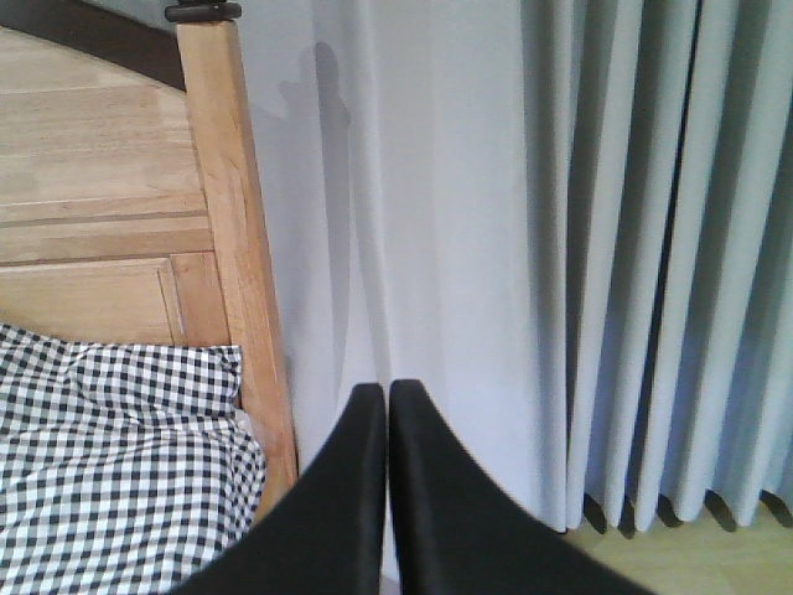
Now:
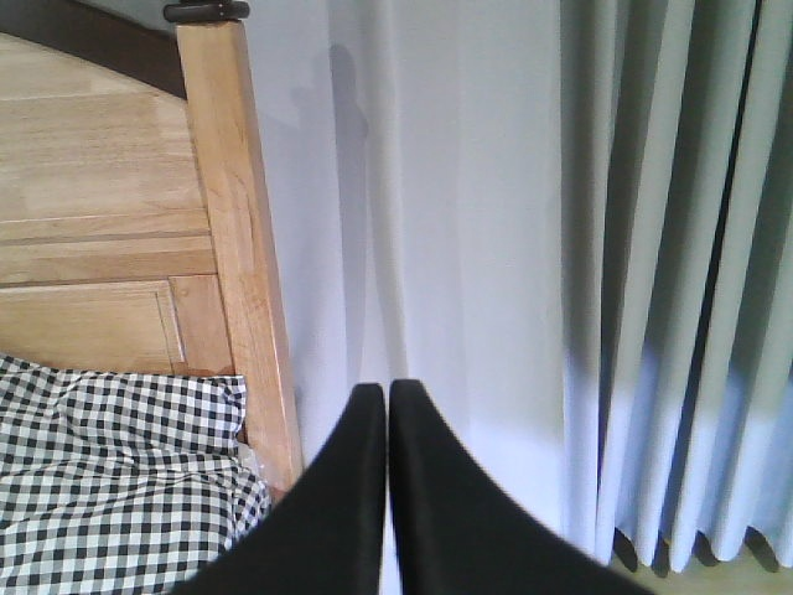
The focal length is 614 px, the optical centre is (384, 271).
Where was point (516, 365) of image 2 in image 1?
[487, 335]
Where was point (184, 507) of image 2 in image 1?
[187, 457]
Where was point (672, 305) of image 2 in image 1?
[631, 282]
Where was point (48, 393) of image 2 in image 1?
[59, 362]
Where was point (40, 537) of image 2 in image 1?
[58, 483]
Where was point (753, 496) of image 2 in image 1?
[711, 460]
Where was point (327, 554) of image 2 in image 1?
on the gripper
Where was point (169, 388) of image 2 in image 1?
[170, 357]
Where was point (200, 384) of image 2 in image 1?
[198, 354]
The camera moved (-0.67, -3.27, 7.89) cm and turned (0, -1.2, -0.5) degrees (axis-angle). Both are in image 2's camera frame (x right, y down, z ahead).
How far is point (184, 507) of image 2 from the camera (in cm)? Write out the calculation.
Match in image 1: (187, 457)
Lens distortion: small
With the camera's turn undone = (187, 457) rotated by (0, 1.2, 0.5) degrees = (199, 454)
Disparity in y = 454 − 507 = -53 px
Pixels from centre = 454 − 271 = 183 px
Depth = (focal length × move down − pixels from centre × move ahead) / disparity = (614 × (-3.27) − 183 × 7.89) / (-53) = (-2007.78 − 1443.87) / (-53) = -3451.65 / (-53) = 65.1 cm
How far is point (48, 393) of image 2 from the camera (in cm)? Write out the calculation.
Match in image 1: (59, 362)
Lens distortion: small
With the camera's turn undone = (59, 362) rotated by (0, 1.2, 0.5) degrees = (75, 358)
Disparity in y = 358 − 393 = -35 px
Pixels from centre = 358 − 271 = 87 px
Depth = (focal length × move down − pixels from centre × move ahead) / disparity = (614 × (-3.27) − 87 × 7.89) / (-35) = (-2007.78 − 686.43) / (-35) = -2694.21 / (-35) = 77.0 cm
